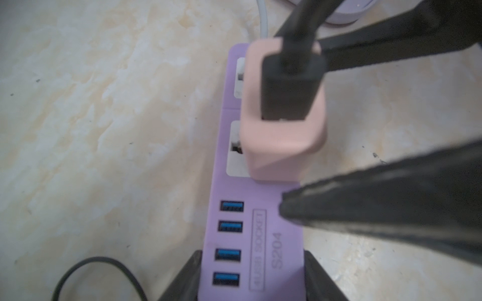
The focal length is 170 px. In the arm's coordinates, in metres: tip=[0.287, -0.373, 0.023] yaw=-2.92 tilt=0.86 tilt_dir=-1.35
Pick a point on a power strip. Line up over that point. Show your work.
Power strip: pixel (260, 234)
Going straight down, the gripper lands at: (243, 248)
Gap right in the image ~ 0.007 m
Gap up in the image ~ 0.008 m
Image right, in the arm's axes = (cos(yaw), sin(yaw)) = (cos(-2.92), sin(-2.92)) = (-0.976, -0.220)
Image up, in the arm's axes = (-sin(yaw), cos(yaw)) = (0.220, -0.976)
Move = gap right * image right + gap up * image up = 0.007 * (-0.976, -0.220) + 0.008 * (0.220, -0.976) = (-0.005, -0.009) m
Goal = tip + move = (0.287, -0.373) + (-0.005, -0.009) = (0.282, -0.382) m
Distance to move = sqrt((-0.005)**2 + (-0.009)**2) = 0.010 m
Lined up before moving (within 0.02 m)? 0.010 < 0.02, so yes
